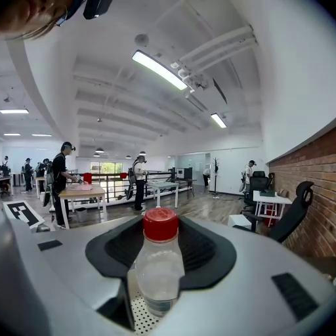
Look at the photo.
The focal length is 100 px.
Question: Can you measure the spot at (141, 148) to the spot at (233, 152)?
1: 5.37 m 2: 9.82 m
Answer: 1: 5.37 m

Question: Of the two, the spot at (147, 141) and the spot at (233, 152), which is closest to the camera?
1: the spot at (147, 141) 2: the spot at (233, 152)
Answer: 2: the spot at (233, 152)

Question: How far is it from the spot at (141, 181) over to the spot at (241, 213)?
1: 4.52 m 2: 2.89 m 3: 1.18 m 4: 1.85 m
Answer: 2: 2.89 m

Question: Which is nearer to us in this shot, the spot at (121, 159) or the spot at (241, 213)?
1: the spot at (121, 159) 2: the spot at (241, 213)
Answer: 2: the spot at (241, 213)

Question: For the spot at (138, 146) and the spot at (141, 181), whose distance to the camera is larger?
1: the spot at (138, 146) 2: the spot at (141, 181)
Answer: 1: the spot at (138, 146)

